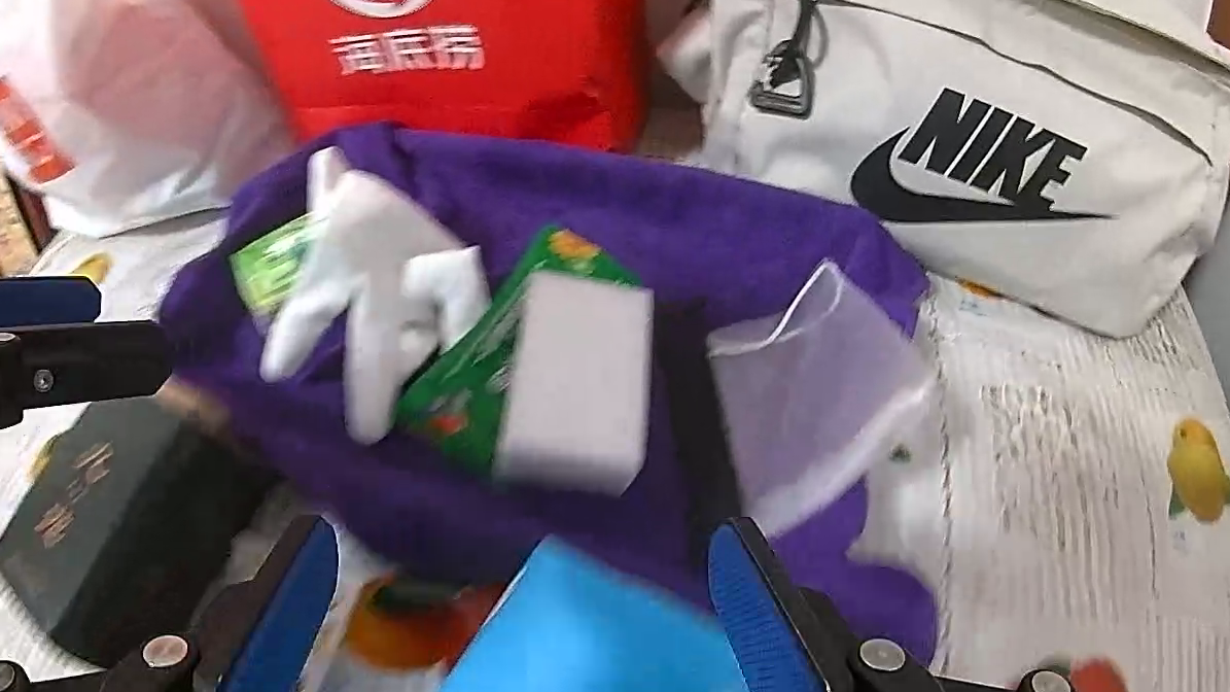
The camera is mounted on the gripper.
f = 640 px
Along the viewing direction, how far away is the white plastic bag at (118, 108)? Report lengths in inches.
12.6 in
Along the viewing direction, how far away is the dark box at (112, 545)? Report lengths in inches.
7.6 in
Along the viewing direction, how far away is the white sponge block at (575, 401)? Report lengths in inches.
9.0 in
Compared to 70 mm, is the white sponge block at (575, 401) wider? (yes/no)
no
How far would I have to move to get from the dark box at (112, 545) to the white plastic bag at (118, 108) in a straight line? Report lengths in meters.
0.281 m
